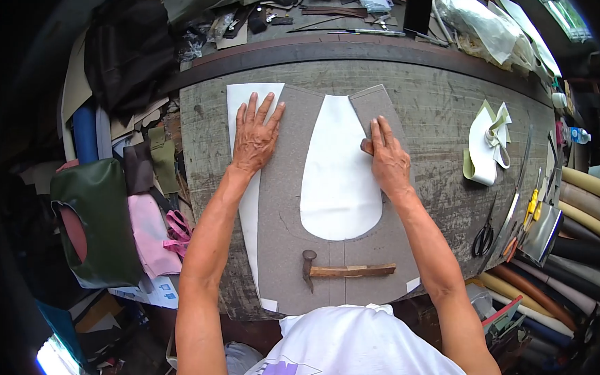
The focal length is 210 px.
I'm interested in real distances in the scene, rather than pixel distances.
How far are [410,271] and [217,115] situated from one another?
0.63 meters

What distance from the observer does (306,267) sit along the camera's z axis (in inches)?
18.01

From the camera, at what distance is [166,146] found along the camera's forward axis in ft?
1.45

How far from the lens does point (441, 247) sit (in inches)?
12.10

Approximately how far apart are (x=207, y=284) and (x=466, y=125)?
2.259 ft

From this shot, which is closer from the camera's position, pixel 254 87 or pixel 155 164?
pixel 254 87

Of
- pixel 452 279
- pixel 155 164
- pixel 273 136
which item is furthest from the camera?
pixel 155 164

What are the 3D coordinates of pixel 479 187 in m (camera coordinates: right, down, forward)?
(0.511, -0.007, 0.434)

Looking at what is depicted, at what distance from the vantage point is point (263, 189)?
0.45m

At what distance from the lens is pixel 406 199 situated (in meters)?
0.36

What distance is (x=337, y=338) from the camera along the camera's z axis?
26.5 centimetres

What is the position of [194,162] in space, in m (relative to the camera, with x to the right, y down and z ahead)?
(-0.248, -0.060, 0.443)

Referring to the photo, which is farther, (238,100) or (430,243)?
(238,100)

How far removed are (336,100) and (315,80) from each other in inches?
2.51

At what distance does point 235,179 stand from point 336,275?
0.32m

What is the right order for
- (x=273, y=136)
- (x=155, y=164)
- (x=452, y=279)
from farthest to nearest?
(x=155, y=164), (x=273, y=136), (x=452, y=279)

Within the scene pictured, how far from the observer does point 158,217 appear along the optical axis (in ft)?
1.46

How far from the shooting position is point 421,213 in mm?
347

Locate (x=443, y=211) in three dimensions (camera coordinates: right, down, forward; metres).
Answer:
(0.381, 0.062, 0.457)

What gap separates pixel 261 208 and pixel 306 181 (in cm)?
11.5

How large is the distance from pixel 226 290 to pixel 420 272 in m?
0.48

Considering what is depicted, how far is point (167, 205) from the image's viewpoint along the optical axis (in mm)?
473

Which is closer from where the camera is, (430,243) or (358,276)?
(430,243)
